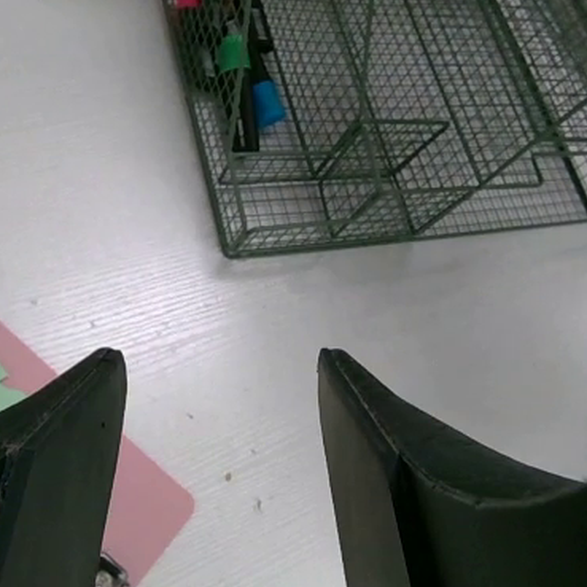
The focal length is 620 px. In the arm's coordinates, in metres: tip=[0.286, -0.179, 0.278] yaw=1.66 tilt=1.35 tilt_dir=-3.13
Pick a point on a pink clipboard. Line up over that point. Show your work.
Pink clipboard: pixel (150, 506)
Spot straight below the gripper: (101, 498)
Error right in the picture ≈ 0.030 m
Error up in the picture ≈ -0.004 m
Picture right, in the arm's axes = (cos(yaw), sin(yaw)) = (cos(1.66), sin(1.66)) = (-0.089, 0.996)
Picture up, in the arm's axes = (-sin(yaw), cos(yaw)) = (-0.996, -0.089)
Move = error right × picture right + error up × picture up = 0.030 × (-0.089, 0.996) + (-0.004) × (-0.996, -0.089) = (0.001, 0.030) m
Goal = tip + move = (0.286, -0.179) + (0.001, 0.030) = (0.287, -0.149) m
Length of the move = √(0.001² + 0.030²) = 0.030 m
Lined up before moving (within 0.02 m)? 0.030 ≥ 0.02, so no
